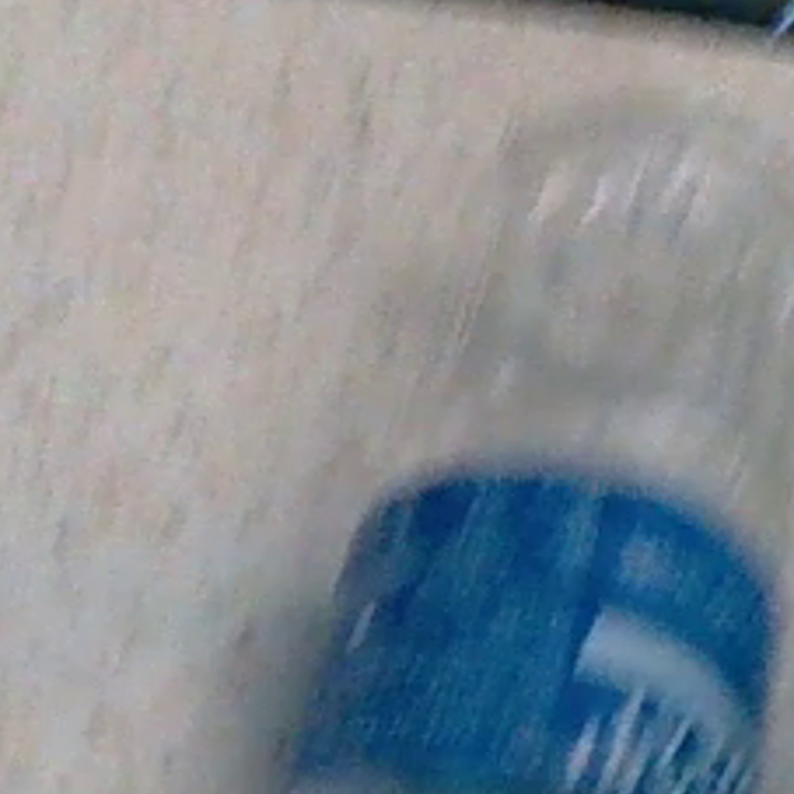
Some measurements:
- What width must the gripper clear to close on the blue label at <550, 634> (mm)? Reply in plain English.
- The breadth of the blue label at <550, 634> is about 58 millimeters.
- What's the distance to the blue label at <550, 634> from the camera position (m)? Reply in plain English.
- Relative to the camera, the blue label at <550, 634> sits at a depth of 0.163 meters.
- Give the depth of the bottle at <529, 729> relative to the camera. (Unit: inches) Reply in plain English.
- The bottle at <529, 729> lies at roughly 6.2 inches from the camera.
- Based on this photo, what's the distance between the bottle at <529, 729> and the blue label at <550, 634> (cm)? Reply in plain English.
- The distance from the bottle at <529, 729> to the blue label at <550, 634> is 1.2 centimeters.
